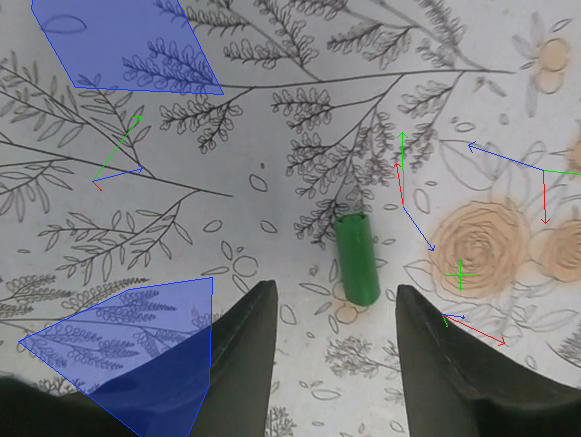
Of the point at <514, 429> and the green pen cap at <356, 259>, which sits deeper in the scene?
The green pen cap at <356, 259>.
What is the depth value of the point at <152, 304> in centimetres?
16.7cm.
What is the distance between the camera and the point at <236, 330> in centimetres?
10.5cm.
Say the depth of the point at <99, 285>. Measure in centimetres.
16.4cm.
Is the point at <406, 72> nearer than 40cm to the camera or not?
Yes.
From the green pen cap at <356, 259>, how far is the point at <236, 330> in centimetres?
6.5cm.
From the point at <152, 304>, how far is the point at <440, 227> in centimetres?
10.3cm.
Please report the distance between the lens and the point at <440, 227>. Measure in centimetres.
16.6cm.
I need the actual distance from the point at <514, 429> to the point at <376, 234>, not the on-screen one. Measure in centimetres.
12.1cm.
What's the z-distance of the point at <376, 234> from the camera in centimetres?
16.5cm.
